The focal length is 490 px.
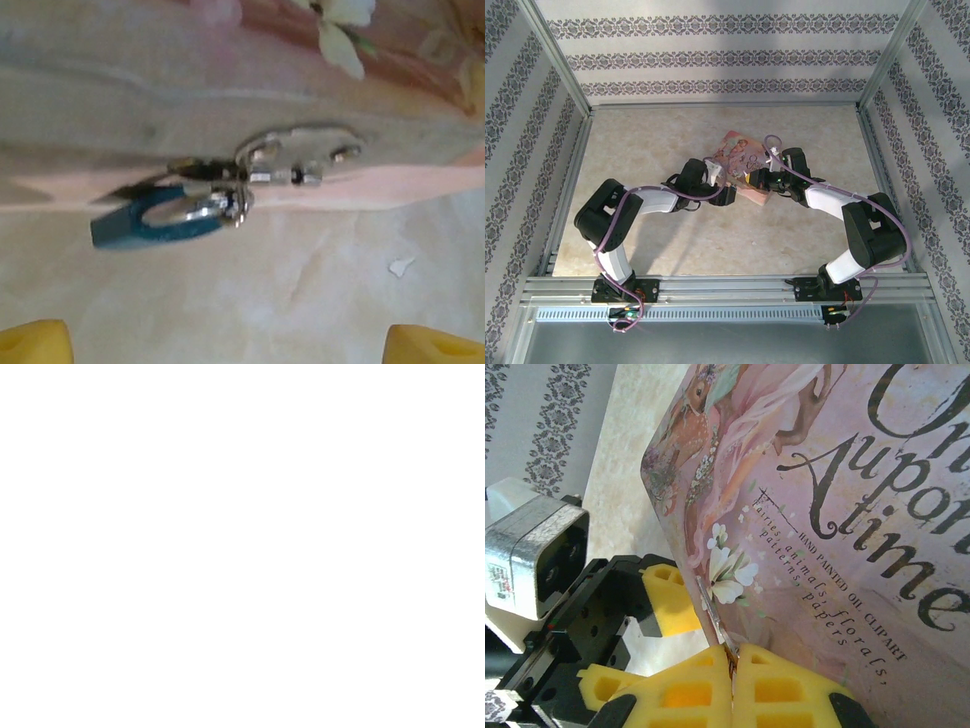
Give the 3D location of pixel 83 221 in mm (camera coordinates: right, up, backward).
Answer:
(-42, -10, -128)

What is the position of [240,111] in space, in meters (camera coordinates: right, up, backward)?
(0.000, 0.009, -0.062)

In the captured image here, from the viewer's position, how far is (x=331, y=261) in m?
0.17

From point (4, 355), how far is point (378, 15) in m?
0.08

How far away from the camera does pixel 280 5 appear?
0.07m

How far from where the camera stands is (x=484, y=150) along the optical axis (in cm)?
9.9

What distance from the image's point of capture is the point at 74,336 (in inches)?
4.72

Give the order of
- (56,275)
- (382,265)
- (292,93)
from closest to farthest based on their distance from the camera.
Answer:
(292,93) → (56,275) → (382,265)

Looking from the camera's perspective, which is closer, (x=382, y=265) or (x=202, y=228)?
(x=202, y=228)

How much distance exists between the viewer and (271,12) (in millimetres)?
65

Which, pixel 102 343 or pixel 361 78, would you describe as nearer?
pixel 361 78

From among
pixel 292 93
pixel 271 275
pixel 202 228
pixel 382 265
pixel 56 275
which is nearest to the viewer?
pixel 292 93

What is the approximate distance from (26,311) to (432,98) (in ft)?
0.33

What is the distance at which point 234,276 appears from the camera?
150 mm

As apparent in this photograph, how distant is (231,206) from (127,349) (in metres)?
0.06

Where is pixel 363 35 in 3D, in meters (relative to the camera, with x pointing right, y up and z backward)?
(0.018, 0.022, -0.074)

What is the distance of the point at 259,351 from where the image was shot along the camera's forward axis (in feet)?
0.49

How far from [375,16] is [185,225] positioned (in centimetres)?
4.9

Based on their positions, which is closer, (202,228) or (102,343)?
(202,228)

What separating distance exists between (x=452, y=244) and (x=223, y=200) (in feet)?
0.54

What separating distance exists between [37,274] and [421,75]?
97 millimetres

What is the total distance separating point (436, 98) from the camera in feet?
0.26

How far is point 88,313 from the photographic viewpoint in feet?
0.40
